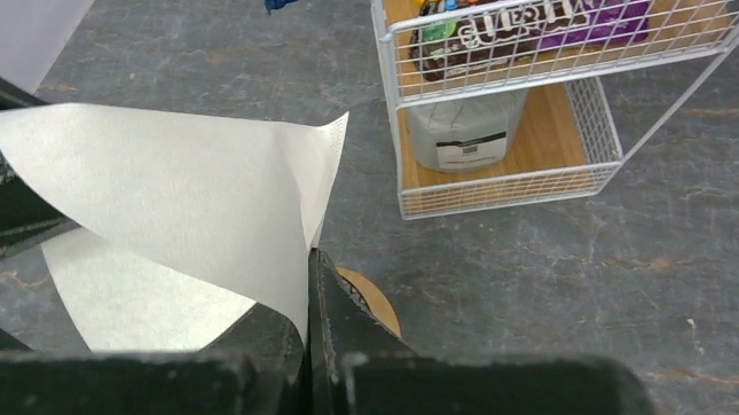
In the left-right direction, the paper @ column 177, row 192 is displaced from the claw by 1.2in left.
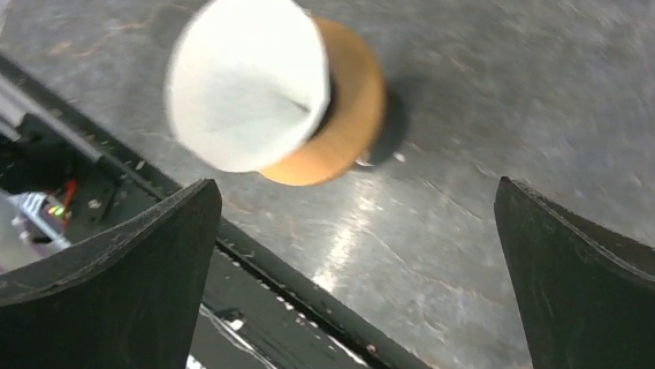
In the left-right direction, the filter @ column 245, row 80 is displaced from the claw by 3.0in left.
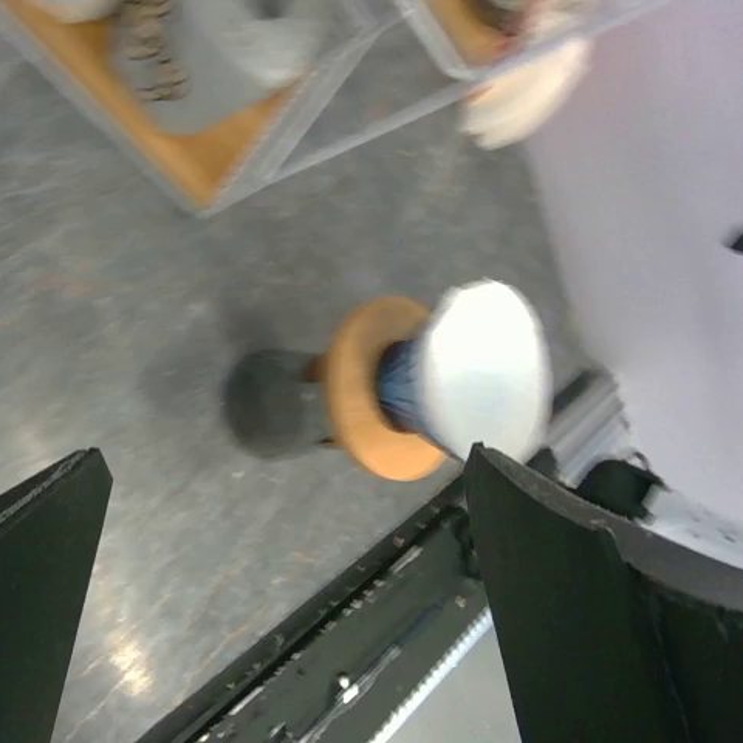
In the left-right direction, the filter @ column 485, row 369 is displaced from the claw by 4.4in right.
